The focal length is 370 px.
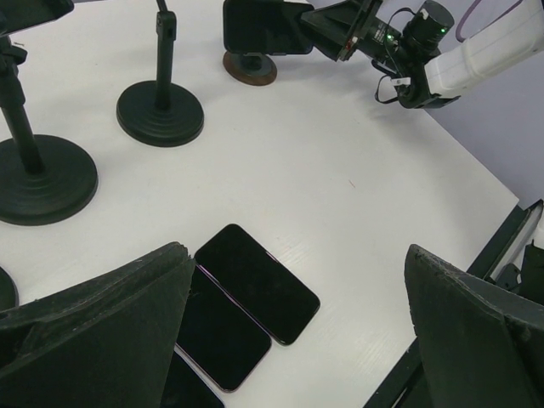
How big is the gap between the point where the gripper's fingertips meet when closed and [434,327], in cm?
6.1

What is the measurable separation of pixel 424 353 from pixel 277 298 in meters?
0.311

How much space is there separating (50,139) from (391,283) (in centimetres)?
44.8

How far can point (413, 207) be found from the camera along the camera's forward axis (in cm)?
57.0

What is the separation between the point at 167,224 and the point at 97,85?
0.236 meters

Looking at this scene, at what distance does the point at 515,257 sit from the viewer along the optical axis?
578 millimetres

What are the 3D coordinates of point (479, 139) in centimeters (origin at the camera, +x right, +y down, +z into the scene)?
(41.9, -13.0, 70.4)

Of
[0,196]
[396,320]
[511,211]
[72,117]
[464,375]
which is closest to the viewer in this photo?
[464,375]

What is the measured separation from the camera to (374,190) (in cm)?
56.5

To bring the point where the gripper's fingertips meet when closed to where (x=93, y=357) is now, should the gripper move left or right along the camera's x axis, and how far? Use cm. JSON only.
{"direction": "left", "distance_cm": 5.0}

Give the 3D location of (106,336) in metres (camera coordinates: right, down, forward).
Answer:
(-0.039, 0.032, 0.092)

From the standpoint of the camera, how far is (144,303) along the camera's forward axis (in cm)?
11.0

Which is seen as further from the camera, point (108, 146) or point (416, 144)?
point (416, 144)

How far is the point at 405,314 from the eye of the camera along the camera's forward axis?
1.512ft

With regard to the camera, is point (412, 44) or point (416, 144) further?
point (416, 144)

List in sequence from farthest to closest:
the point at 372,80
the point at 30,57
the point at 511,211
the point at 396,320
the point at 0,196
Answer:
the point at 372,80 > the point at 511,211 > the point at 30,57 > the point at 396,320 > the point at 0,196

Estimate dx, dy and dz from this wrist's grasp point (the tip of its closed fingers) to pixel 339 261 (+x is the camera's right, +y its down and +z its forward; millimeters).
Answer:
(79, 57, 328)

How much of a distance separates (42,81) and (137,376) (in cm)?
51.6

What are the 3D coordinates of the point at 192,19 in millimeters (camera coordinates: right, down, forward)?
(-139, -327, 668)

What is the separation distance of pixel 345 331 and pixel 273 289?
0.327 ft

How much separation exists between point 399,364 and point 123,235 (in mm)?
351

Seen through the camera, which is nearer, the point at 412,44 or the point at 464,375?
the point at 464,375

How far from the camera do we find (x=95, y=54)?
1.824 ft

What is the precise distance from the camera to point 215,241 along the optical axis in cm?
43.5

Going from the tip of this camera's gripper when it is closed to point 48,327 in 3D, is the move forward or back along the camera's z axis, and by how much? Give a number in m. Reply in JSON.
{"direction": "back", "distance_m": 0.076}

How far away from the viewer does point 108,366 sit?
9.3cm

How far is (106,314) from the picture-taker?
0.092 metres
